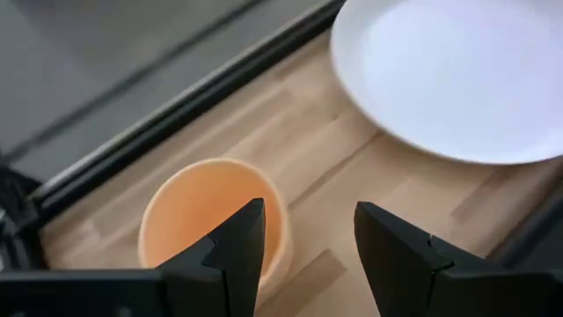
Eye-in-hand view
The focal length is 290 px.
Keeping the gripper fixed, to line up with it the orange cup at 208,190 would have to be pushed in this view to the right.
Side of the gripper the plate at 449,64 is on (as seen in the image): right
Vertical direction of the orange cup at 208,190 from the plate at 449,64 in the frame: down
